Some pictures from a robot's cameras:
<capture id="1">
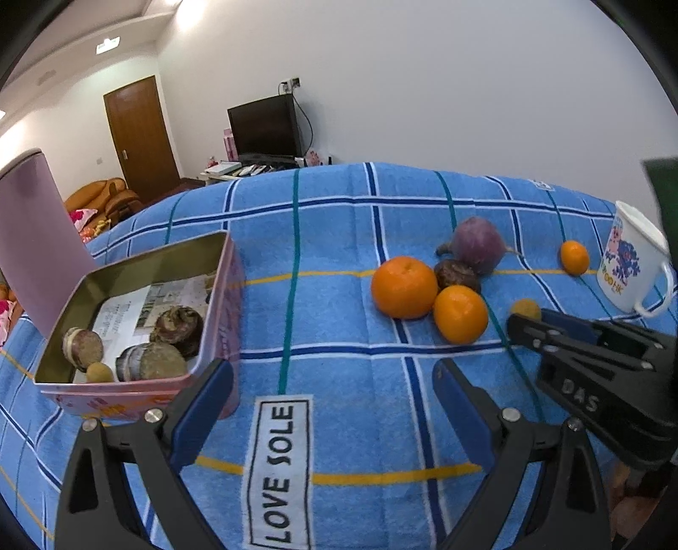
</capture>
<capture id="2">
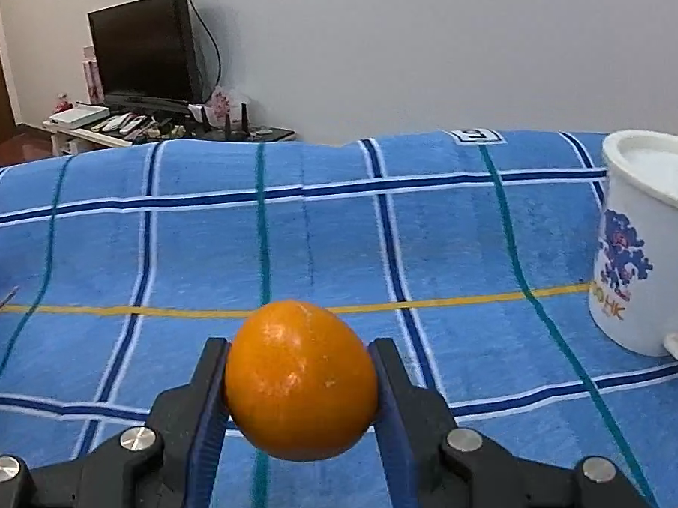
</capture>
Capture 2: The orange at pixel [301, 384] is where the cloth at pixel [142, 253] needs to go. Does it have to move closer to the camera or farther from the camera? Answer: closer
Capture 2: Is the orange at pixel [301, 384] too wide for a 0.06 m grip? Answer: No
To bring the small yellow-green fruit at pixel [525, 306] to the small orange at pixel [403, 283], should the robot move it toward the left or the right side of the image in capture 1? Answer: left
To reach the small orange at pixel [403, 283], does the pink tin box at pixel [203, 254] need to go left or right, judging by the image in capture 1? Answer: right
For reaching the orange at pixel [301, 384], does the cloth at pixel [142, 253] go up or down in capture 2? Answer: down
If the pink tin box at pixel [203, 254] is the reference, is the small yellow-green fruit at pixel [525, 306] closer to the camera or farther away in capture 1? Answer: closer
